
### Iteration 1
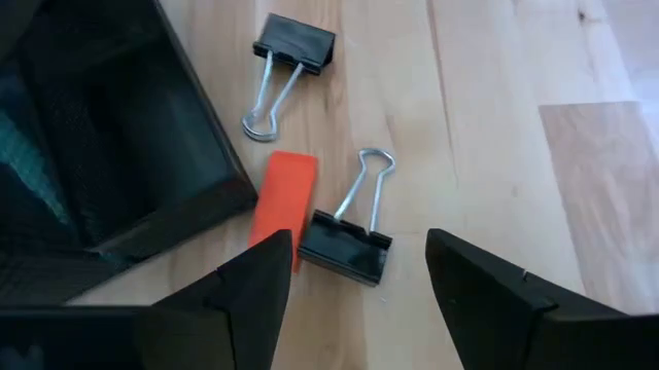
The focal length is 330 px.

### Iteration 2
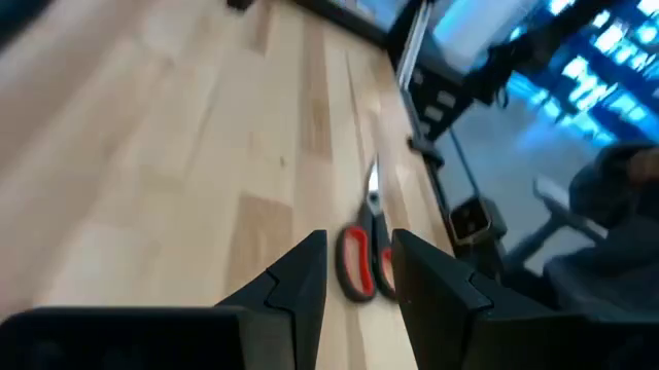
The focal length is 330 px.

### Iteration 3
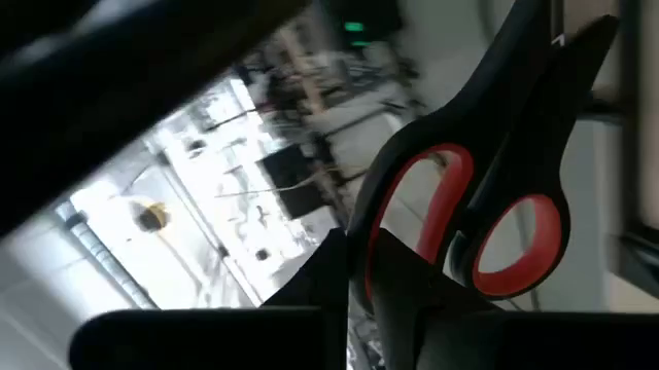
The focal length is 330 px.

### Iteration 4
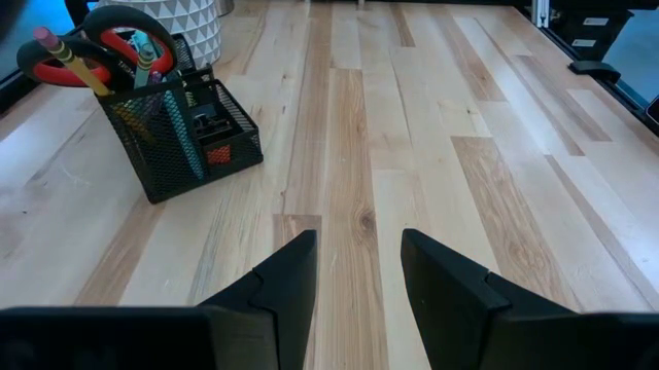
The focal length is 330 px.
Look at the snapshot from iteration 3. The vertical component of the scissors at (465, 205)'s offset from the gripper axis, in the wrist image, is 1 cm up.
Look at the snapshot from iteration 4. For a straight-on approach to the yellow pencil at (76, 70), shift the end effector 15 cm to the left and 5 cm up.
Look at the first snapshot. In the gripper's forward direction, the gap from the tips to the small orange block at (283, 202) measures 3 cm.
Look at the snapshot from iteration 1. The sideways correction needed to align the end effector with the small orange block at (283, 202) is 3 cm to the left.
